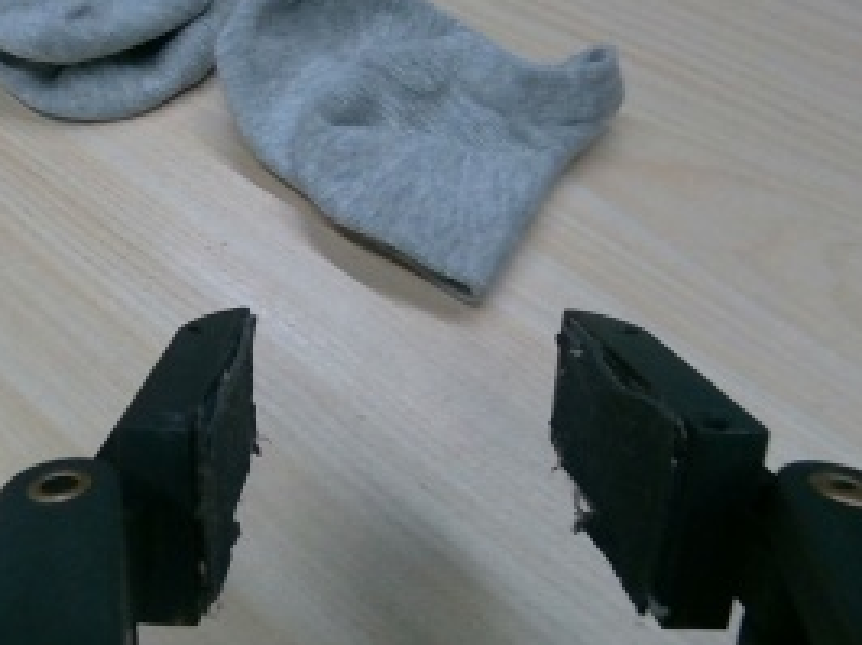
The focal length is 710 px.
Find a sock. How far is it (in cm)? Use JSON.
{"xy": [422, 131], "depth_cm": 17.9}
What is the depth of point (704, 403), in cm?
7.1
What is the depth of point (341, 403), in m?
0.146
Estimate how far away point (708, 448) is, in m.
0.067
